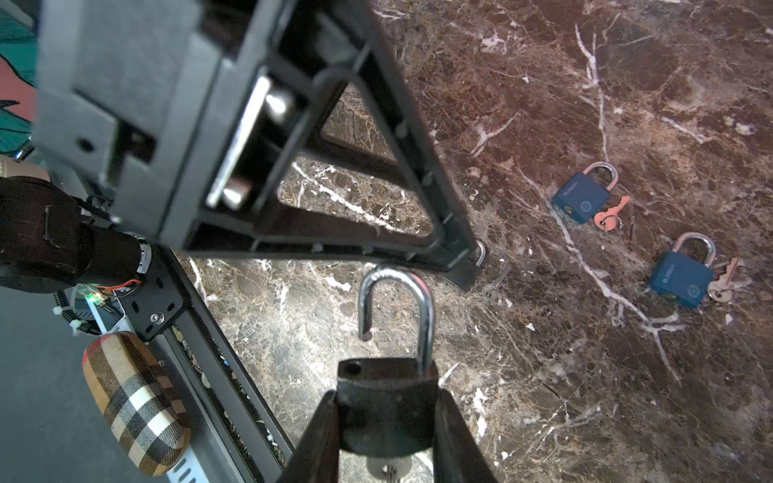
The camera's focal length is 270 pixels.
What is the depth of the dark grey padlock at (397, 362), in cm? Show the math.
Real size ≈ 2.7 cm
Endpoints: (350, 359), (435, 365)
Size in the image = √((435 - 350)² + (365 - 359)²) = 85 px
Depth = focal length × real size / size in the image = 270 × 2.7 / 85 = 8.6 cm
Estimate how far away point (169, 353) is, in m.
0.323
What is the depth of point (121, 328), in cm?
33.9
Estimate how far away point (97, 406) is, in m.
0.326
